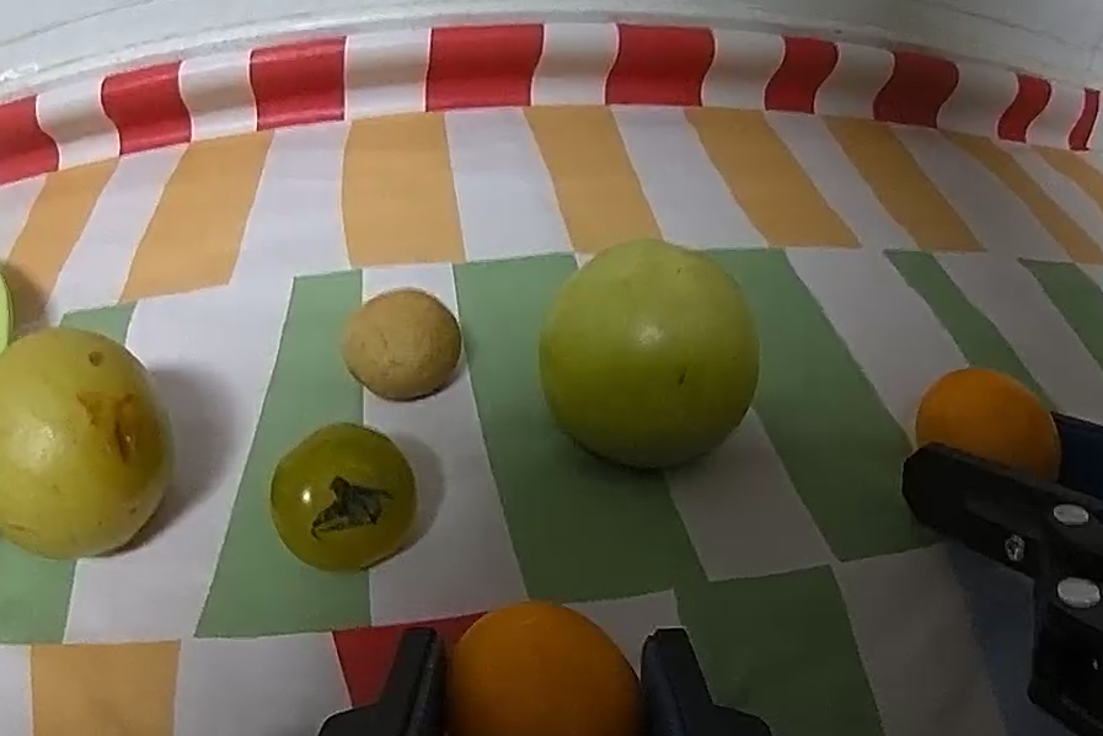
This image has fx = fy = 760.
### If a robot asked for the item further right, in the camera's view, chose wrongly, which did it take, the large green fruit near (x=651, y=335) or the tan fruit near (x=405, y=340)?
The tan fruit.

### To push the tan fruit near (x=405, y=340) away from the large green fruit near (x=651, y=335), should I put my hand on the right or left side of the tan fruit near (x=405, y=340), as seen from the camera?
Right.

